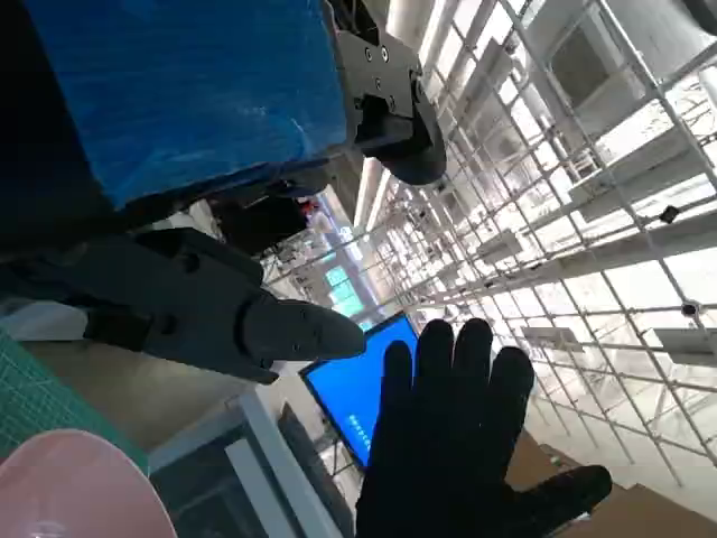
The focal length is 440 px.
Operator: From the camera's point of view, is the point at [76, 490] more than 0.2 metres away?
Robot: yes
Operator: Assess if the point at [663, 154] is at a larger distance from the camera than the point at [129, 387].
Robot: yes
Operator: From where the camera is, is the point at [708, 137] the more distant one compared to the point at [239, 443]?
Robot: yes
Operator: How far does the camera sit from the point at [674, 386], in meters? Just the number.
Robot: 3.45
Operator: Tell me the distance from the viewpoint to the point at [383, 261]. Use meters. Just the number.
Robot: 5.59
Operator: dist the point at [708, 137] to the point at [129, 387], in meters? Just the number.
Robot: 3.09
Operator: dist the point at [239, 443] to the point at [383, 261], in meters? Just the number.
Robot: 4.60
